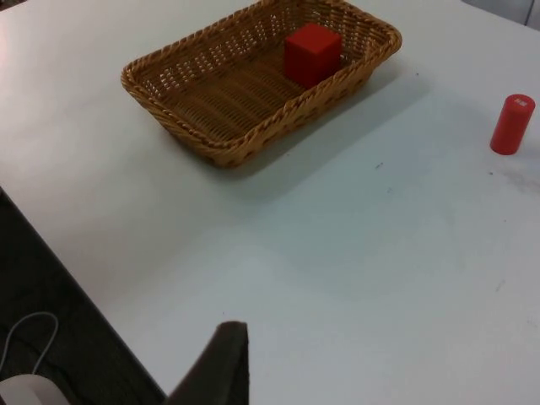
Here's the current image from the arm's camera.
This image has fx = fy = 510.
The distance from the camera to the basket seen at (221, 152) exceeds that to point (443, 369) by 96 millimetres.
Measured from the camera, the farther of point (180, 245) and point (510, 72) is point (510, 72).
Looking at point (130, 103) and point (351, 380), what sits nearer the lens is point (351, 380).
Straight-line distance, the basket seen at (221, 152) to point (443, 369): 273 millimetres.
